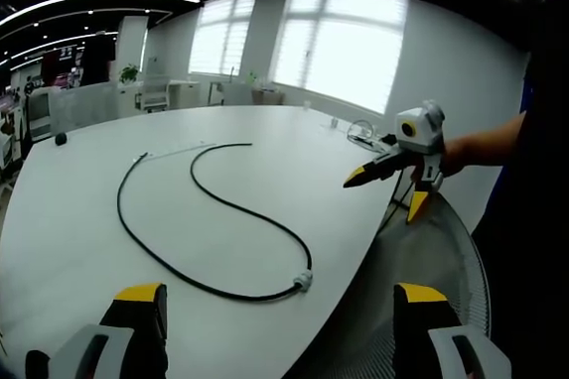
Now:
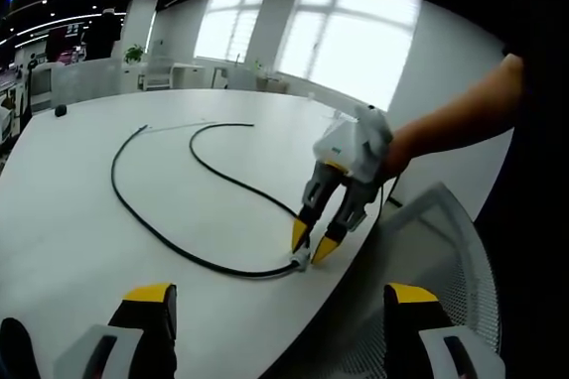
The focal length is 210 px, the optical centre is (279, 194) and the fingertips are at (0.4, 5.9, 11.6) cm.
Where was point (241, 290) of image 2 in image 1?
[246, 313]
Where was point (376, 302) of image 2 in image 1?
[377, 317]
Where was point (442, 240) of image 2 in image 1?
[439, 256]
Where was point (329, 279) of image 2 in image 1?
[330, 297]
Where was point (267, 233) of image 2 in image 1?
[269, 257]
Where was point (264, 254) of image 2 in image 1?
[266, 278]
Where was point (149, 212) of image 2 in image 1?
[156, 243]
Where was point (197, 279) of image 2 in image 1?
[203, 304]
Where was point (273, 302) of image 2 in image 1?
[277, 323]
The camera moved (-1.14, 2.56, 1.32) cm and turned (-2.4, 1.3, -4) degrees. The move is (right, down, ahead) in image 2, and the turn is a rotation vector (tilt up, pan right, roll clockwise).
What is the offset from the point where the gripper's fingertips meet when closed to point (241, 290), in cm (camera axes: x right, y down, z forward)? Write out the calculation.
Match in image 1: (246, 313)
Lens distortion: too large to triangulate
Depth by eye ≈ 22.4 cm
Right of the camera ≈ -4.4 cm
Down from the camera ≈ 11.1 cm
Offset = (right, down, depth) − fingertips = (-4.4, 11.1, 22.4) − (0.4, 5.9, 11.6) = (-4.8, 5.2, 10.8) cm
Between the fingers? no
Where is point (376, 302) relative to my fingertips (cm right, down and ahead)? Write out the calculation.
Match in image 1: (377, 317)
Lens distortion: noticeable, but triangulation still works here
Without the rotation = (377, 317) rotated by (2.4, -1.3, 4) degrees = (361, 310)
Disparity in x = 361 − 376 = -15 px
Pixels from centre = 361 − 279 = 82 px
Depth = (focal length × move right − pixels from centre × move ahead) / disparity = (210 × (-1.14) − 82 × 1.32) / (-15) = (-239.4 − 108.24) / (-15) = -347.64 / (-15) = 23.2 cm
Right of the camera ≈ 13.0 cm
Down from the camera ≈ 14.4 cm
Offset = (right, down, depth) − fingertips = (13.0, 14.4, 23.2) − (0.4, 5.9, 11.6) = (12.6, 8.5, 11.6) cm
Between the fingers? no
